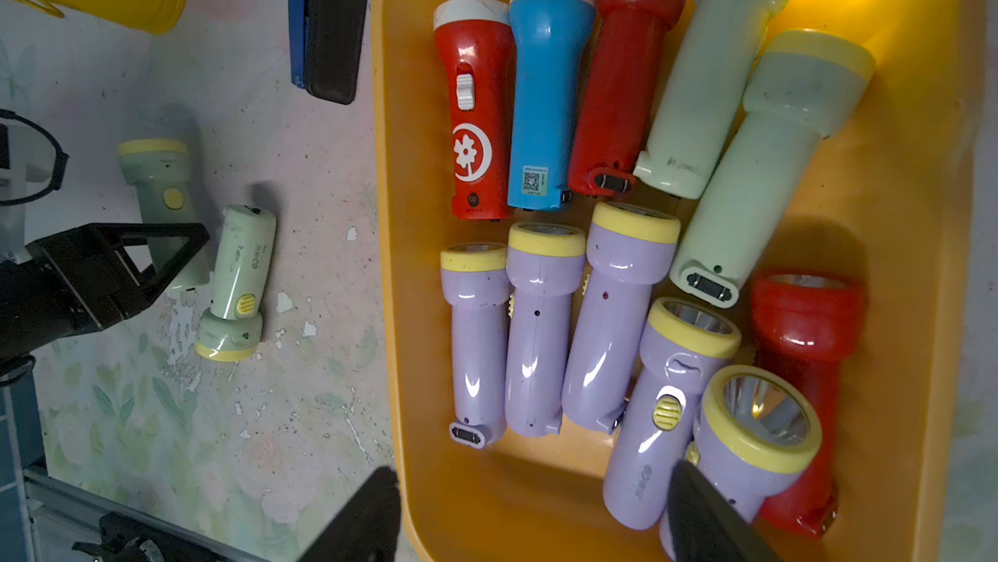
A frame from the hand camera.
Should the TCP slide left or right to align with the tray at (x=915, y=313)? right
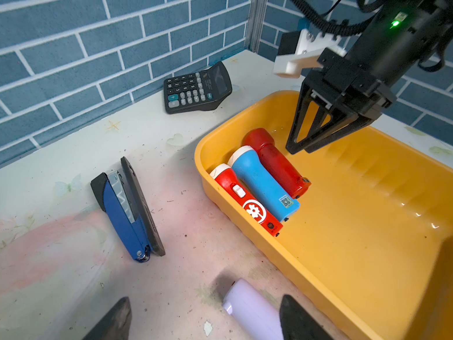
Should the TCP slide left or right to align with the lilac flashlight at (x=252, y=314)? right
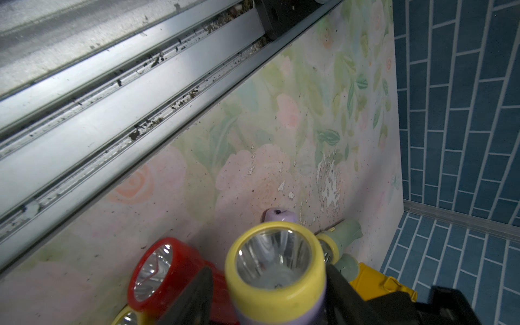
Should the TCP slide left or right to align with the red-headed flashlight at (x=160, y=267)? left
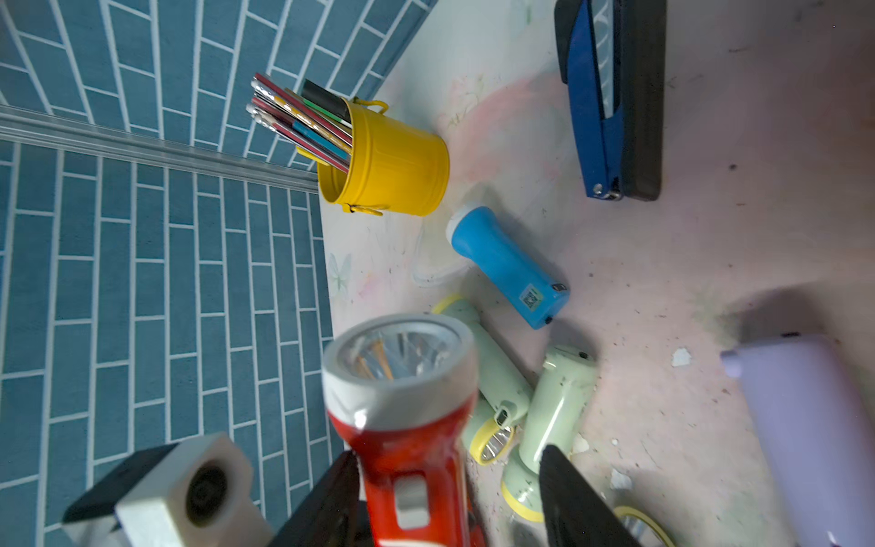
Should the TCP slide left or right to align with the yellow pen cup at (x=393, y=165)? left
